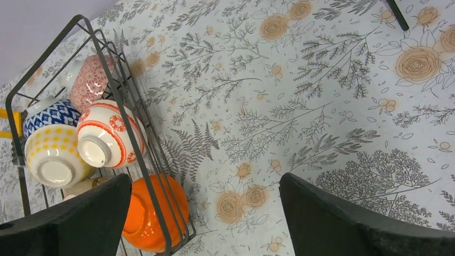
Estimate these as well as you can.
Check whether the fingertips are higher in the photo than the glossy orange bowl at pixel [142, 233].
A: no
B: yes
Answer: B
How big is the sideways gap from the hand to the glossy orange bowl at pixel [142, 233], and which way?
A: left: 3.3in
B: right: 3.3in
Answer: A
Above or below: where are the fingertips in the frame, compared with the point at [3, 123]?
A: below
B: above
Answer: A
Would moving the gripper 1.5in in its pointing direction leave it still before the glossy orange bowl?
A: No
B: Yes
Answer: B
